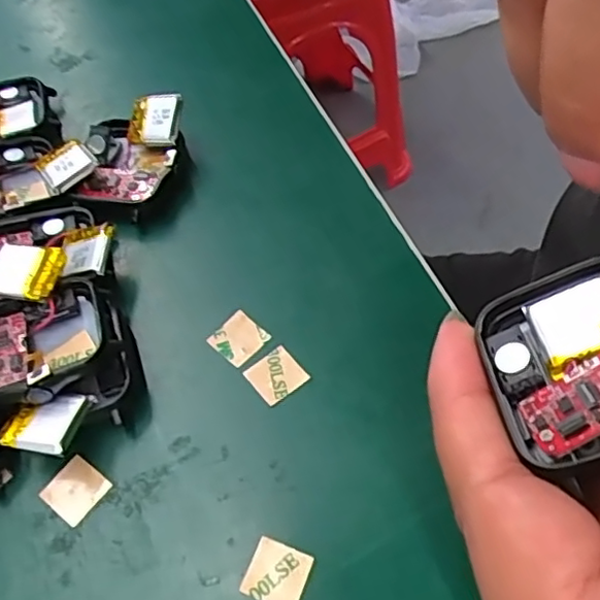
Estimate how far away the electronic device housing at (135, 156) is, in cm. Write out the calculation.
Edges: (139, 98), (139, 204)
Physical size ≈ 4.0 cm
Apparent size = 204 - 98 = 106 px
Focal length ≈ 640 px
Distance = focal length · physical size / apparent size = 640 · 4.0 / 106 = 24.2 cm
